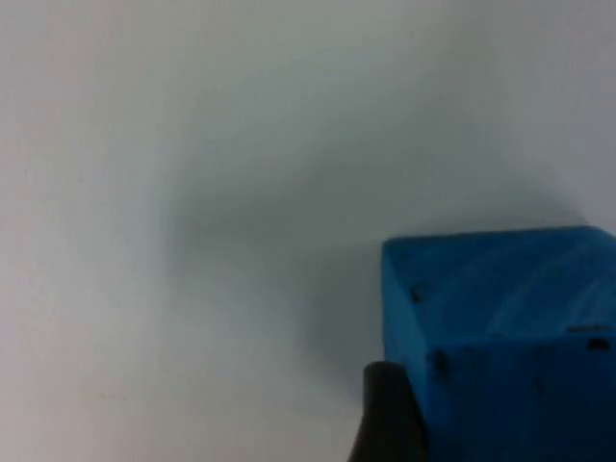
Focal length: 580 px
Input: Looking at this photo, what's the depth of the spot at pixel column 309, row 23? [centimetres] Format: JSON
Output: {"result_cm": 12.2}
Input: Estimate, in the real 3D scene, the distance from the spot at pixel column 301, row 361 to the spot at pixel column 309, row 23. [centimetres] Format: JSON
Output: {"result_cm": 7.8}
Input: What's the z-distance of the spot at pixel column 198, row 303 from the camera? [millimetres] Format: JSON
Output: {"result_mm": 141}
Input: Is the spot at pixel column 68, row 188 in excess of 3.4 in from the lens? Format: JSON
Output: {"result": true}
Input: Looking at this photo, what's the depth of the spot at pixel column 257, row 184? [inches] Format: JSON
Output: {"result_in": 5.2}
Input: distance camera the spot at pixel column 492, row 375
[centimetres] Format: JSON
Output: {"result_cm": 8.9}
